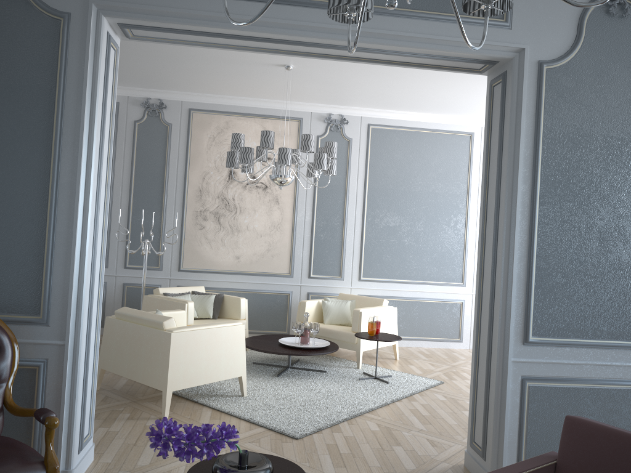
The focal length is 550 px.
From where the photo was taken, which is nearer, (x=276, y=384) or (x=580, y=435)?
(x=580, y=435)

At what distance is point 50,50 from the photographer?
99.0 inches

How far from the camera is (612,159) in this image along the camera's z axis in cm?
282

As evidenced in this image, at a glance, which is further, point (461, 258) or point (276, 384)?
point (461, 258)

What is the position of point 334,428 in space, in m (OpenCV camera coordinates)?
(0.12, 1.29, 3.50)

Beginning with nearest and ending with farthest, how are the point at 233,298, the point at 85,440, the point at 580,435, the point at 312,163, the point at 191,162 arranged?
the point at 580,435
the point at 85,440
the point at 312,163
the point at 233,298
the point at 191,162

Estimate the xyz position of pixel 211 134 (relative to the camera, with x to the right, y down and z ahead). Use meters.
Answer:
(-1.18, -1.05, 6.19)

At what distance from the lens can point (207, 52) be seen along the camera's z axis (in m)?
4.68

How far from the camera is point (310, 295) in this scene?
6286mm

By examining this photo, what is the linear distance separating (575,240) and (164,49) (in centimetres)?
361

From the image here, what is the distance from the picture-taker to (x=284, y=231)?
6.27 m

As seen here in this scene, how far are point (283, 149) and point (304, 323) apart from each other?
1580 millimetres

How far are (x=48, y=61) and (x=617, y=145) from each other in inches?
111

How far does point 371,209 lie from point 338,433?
3363mm

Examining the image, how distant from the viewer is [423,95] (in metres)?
5.64

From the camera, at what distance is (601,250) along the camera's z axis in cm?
280

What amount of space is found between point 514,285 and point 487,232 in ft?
1.15

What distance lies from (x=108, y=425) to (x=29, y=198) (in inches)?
61.5

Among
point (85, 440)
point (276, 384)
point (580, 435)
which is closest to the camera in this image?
point (580, 435)

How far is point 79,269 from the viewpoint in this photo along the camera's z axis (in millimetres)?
2530

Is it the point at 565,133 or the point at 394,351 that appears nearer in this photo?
the point at 565,133

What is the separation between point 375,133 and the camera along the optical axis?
6400mm

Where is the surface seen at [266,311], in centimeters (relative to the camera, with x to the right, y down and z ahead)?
(-56, 96, 623)
